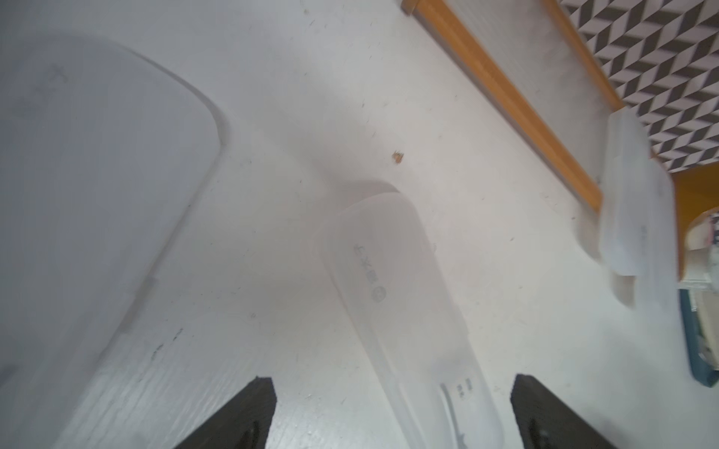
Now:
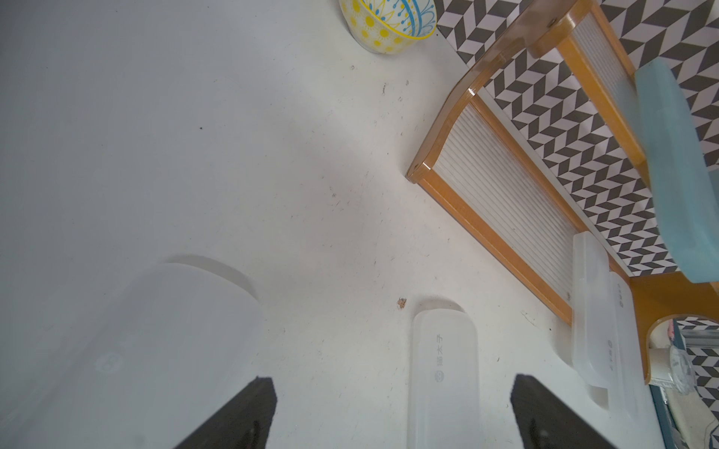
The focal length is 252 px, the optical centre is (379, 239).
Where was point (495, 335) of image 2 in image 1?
[510, 211]
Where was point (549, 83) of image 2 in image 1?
out of view
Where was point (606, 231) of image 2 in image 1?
[647, 126]
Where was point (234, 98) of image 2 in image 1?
out of view
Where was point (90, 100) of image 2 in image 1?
out of view
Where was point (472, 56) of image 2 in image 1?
out of view
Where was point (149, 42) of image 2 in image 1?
out of view
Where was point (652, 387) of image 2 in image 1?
[681, 292]
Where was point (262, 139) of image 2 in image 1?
out of view
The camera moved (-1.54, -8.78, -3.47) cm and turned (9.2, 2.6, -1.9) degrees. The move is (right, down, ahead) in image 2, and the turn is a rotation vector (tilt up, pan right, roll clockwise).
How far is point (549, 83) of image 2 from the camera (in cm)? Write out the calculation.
Match in image 1: out of view, so can't triangulate
Depth ≈ 40.8 cm
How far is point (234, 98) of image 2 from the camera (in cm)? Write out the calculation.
Match in image 1: out of view, so can't triangulate
Depth ≈ 21.2 cm
